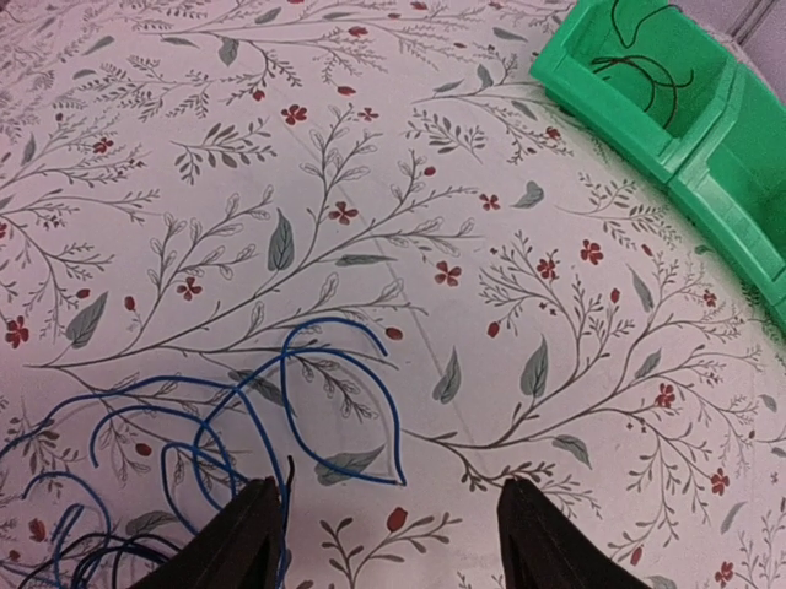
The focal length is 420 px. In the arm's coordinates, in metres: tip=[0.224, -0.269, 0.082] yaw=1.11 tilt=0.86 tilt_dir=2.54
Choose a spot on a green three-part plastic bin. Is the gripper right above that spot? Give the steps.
Green three-part plastic bin: pixel (692, 150)
Going straight down, the gripper lands at: (361, 481)
Gap right in the image ≈ 0.199 m
Gap up in the image ≈ 0.175 m
Image right, in the arm's axes = (cos(yaw), sin(yaw)) = (cos(1.11), sin(1.11)) = (0.445, 0.896)
Image up, in the arm's axes = (-sin(yaw), cos(yaw)) = (-0.896, 0.445)
Move = gap right × image right + gap up × image up = 0.199 × (0.445, 0.896) + 0.175 × (-0.896, 0.445) = (-0.068, 0.256) m
Target = tip + move = (0.224, -0.269) + (-0.068, 0.256) = (0.156, -0.013) m
Length of the move = √((-0.068)² + 0.256²) = 0.265 m
Lined up (within 0.02 m)? 0.265 ≥ 0.02, so no
